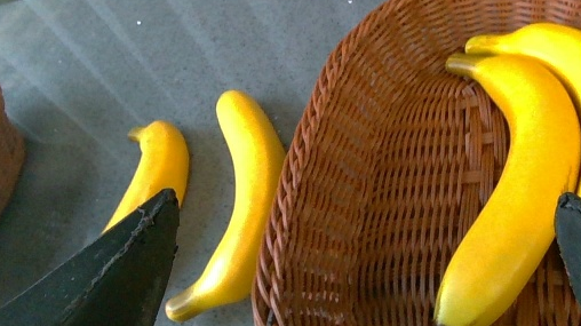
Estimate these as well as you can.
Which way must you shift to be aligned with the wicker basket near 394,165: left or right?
Right
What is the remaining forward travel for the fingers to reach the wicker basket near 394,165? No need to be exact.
0.18 m
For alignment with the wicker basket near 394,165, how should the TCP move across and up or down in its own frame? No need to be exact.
0.04 m to the right and 0.13 m down
